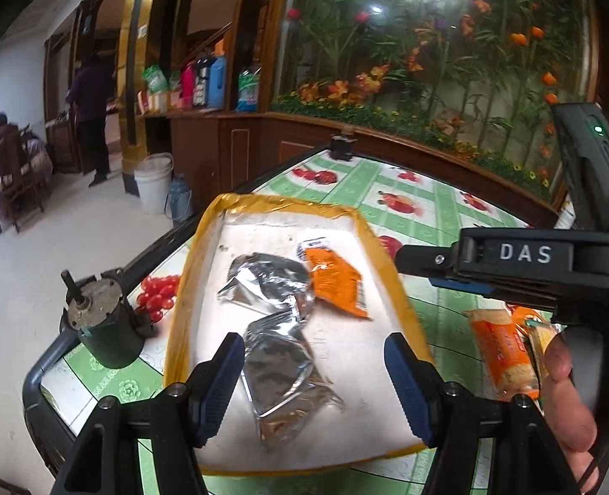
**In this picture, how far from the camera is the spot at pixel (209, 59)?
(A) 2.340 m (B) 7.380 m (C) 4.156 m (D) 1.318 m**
D

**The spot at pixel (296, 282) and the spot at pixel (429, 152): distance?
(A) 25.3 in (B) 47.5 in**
B

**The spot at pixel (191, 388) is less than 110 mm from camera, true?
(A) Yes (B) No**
A

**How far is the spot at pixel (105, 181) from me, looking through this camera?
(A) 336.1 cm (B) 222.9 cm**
B

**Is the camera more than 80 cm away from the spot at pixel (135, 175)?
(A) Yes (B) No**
A

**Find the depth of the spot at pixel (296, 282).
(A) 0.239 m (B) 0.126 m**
A

